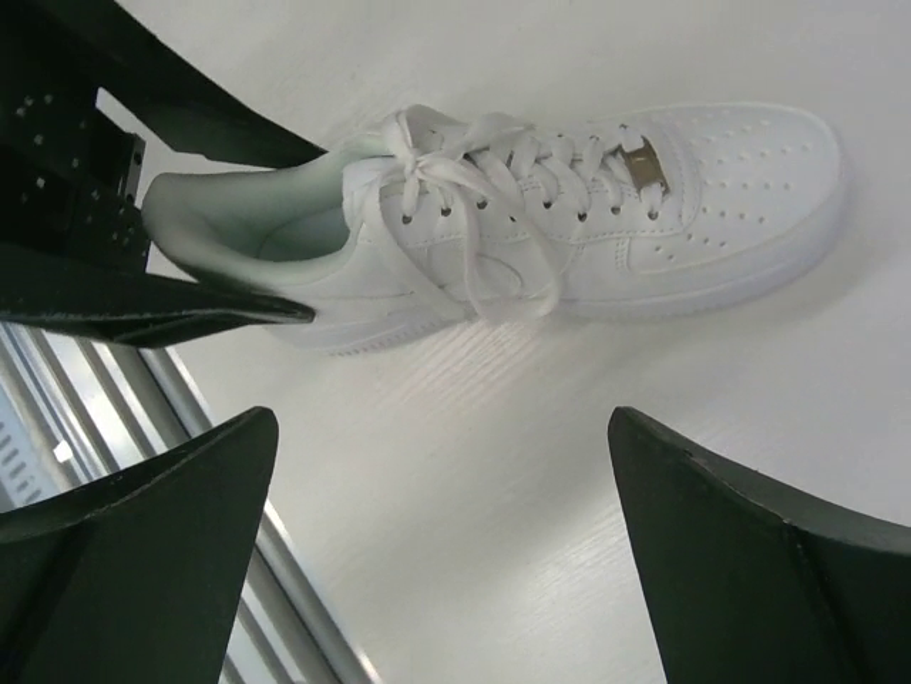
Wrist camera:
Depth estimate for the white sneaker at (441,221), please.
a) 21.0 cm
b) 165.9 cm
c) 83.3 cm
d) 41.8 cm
a

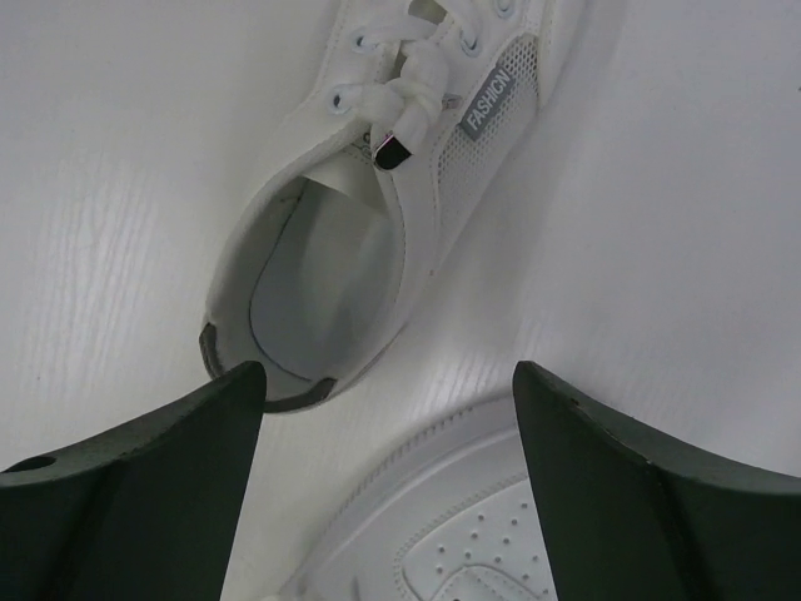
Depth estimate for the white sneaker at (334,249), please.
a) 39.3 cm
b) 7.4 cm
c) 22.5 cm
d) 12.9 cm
c

